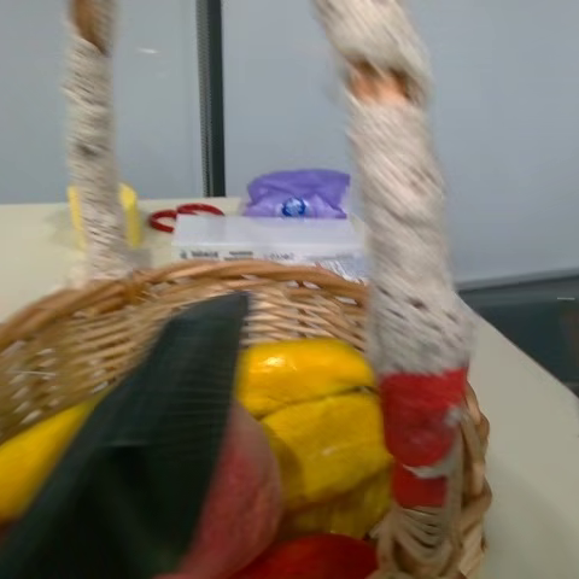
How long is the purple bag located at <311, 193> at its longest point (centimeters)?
11.4 centimeters.
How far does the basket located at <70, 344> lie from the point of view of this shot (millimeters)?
Roughly 222 millimeters from the viewpoint.
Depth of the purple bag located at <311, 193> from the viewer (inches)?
It's about 22.5 inches away.
